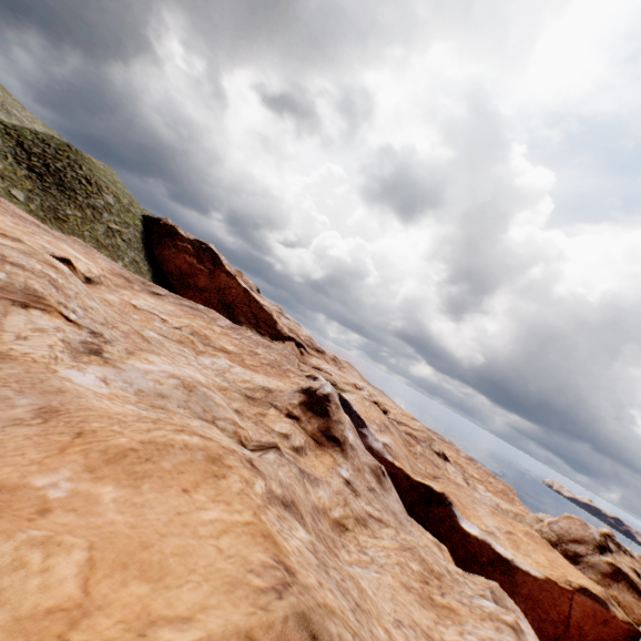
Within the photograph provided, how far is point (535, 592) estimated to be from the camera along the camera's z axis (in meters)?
22.5

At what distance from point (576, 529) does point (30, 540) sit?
52.7m

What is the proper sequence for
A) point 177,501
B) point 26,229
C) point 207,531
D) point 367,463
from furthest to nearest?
point 26,229, point 367,463, point 177,501, point 207,531

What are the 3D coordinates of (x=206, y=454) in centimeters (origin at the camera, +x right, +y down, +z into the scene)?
(-282, 335, 878)

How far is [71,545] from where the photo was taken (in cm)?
518

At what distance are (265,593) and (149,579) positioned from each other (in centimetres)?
171

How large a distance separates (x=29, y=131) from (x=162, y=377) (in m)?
46.5

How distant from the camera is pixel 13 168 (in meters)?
36.0

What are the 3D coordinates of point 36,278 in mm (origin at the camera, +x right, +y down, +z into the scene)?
(-10737, -1514, 13797)

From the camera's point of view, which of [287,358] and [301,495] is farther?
[287,358]

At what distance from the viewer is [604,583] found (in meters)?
33.7

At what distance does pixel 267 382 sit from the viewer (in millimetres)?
25575

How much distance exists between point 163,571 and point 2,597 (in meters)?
1.84

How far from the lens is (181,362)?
1957 cm

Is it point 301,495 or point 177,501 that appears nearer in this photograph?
point 177,501

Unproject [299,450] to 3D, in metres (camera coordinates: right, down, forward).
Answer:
(-1.03, 6.70, 17.86)

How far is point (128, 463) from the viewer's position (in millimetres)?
7314

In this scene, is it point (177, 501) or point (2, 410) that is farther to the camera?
point (2, 410)

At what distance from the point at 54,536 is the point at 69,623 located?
148 cm

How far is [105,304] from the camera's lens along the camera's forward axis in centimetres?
2220

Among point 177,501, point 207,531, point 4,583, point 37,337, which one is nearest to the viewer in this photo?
point 4,583

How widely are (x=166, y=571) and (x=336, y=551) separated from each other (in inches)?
313

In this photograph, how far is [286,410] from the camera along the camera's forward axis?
2063cm
